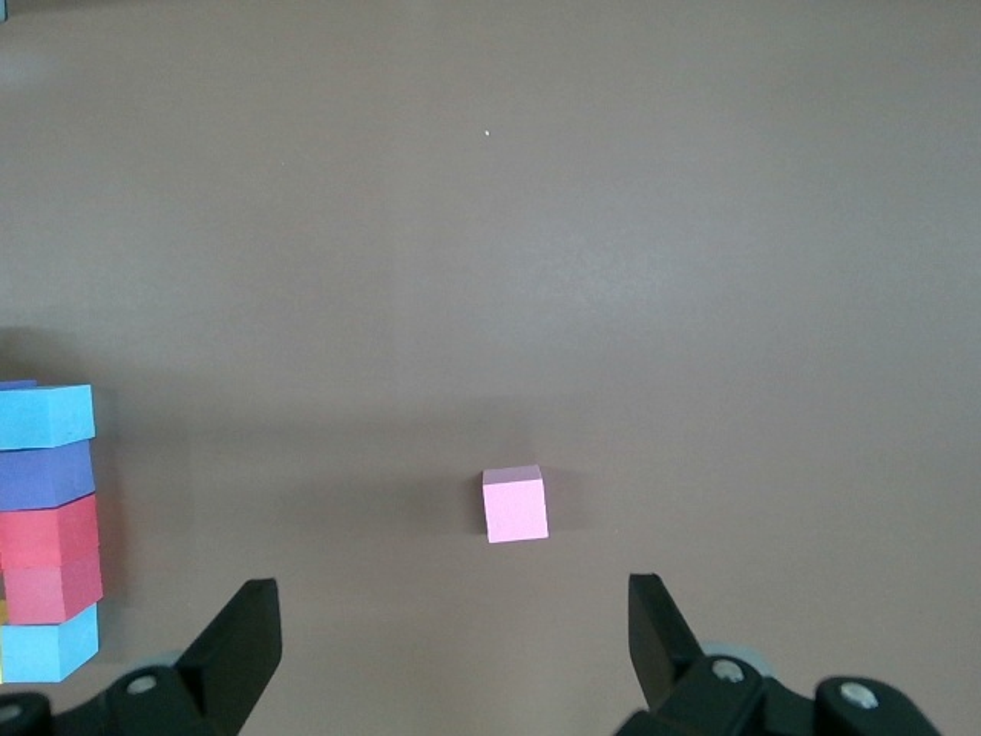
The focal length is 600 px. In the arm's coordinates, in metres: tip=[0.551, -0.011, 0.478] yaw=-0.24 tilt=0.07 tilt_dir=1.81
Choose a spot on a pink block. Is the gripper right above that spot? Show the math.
Pink block: at (512, 489)
Going straight down, the gripper lands at: (495, 402)
Gap right in the picture ≈ 0.017 m
Gap up in the picture ≈ -0.082 m
Picture right, in the arm's axes = (cos(yaw), sin(yaw)) = (cos(-0.24), sin(-0.24)) = (0.971, -0.238)
Picture up, in the arm's axes = (-sin(yaw), cos(yaw)) = (0.238, 0.971)
Move = gap right × picture right + gap up × picture up = 0.017 × (0.971, -0.238) + (-0.082) × (0.238, 0.971) = (-0.003, -0.084) m
Target = tip + move = (0.551, -0.011) + (-0.003, -0.084) = (0.548, -0.095) m
Length of the move = √((-0.003)² + (-0.084)²) = 0.084 m
Lined up (within 0.02 m)? 0.084 ≥ 0.02, so no
